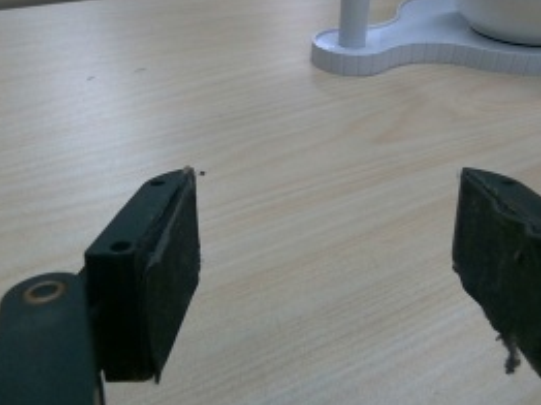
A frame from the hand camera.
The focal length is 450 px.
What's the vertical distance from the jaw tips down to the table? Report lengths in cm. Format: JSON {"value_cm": 5.8}
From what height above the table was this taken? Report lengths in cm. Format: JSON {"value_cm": 13.0}
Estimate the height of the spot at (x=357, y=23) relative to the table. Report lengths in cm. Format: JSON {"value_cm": 3.0}
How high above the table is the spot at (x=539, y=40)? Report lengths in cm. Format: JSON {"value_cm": 2.0}
